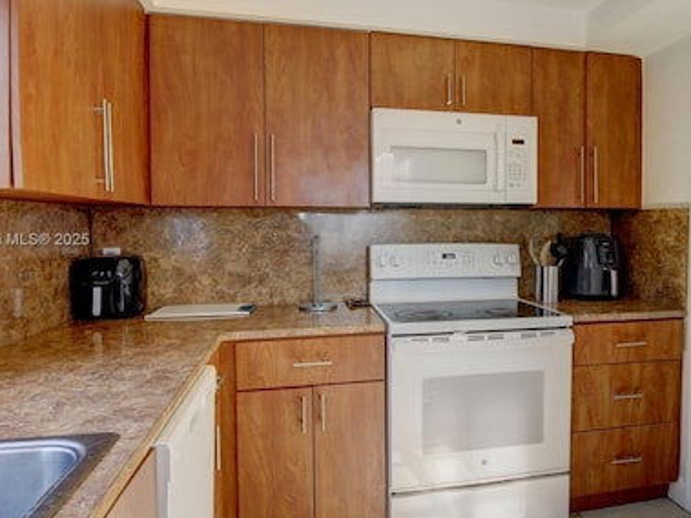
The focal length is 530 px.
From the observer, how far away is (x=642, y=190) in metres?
2.40

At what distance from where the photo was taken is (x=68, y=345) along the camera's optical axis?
1.85 metres

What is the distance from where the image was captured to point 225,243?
2.61 meters

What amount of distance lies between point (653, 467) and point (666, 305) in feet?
2.41

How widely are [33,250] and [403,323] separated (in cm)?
131

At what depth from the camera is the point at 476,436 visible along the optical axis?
205 cm

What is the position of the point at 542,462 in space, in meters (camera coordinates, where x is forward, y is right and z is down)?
(2.07, 0.81, 0.83)

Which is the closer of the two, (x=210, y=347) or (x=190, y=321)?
(x=210, y=347)

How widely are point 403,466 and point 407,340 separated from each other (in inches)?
19.3

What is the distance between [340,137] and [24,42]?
123cm

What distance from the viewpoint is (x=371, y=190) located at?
2300 millimetres

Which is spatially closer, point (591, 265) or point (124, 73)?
point (124, 73)

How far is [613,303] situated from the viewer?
235 centimetres

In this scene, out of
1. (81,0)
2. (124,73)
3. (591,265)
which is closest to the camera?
(81,0)

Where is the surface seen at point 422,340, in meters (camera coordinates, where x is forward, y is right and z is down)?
(1.99, 0.30, 0.31)

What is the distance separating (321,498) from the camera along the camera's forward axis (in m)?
2.06

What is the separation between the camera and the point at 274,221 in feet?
8.57

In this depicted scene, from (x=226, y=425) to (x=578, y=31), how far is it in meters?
2.27

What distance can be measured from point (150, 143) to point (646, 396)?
7.73 feet

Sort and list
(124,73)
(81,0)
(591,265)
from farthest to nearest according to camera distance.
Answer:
(591,265) > (124,73) > (81,0)

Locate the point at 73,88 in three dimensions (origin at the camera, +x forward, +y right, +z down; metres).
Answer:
(1.54, -0.70, -0.46)

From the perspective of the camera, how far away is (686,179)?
6.91 feet

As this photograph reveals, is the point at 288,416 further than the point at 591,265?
No
